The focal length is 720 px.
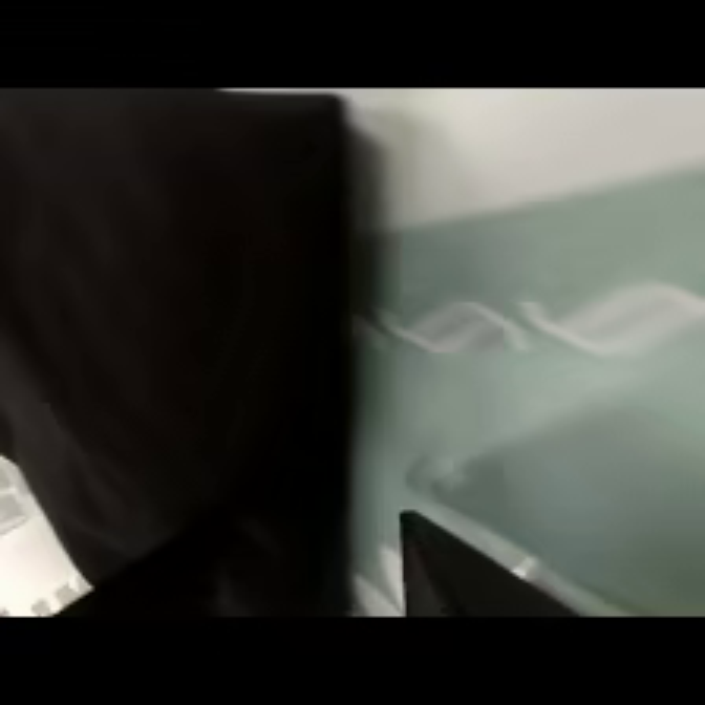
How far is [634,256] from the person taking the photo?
0.339 feet

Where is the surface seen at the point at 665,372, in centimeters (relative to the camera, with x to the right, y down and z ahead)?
(5.3, -0.3, 10.7)

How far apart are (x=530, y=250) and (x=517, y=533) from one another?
61 mm

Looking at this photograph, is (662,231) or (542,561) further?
(542,561)

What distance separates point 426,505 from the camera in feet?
0.548

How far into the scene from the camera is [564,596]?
0.470 feet

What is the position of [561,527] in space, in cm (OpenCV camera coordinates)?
(4.9, 2.6, 13.7)

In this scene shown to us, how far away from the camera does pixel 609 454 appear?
12.2cm

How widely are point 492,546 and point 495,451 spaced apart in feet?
0.082

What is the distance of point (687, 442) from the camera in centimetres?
10.9

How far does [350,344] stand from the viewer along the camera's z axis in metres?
0.163

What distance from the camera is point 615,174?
10.0cm

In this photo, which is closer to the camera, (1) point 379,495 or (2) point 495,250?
(2) point 495,250

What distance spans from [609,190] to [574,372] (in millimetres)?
31

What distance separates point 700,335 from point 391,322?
6.2 cm

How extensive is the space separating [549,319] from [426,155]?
0.035 metres

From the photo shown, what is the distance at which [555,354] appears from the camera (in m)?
0.121

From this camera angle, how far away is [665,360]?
0.107m

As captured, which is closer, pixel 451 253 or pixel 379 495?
pixel 451 253

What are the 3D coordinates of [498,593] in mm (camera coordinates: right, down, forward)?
(38, 39, 141)

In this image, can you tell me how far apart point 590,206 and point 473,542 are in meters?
0.081
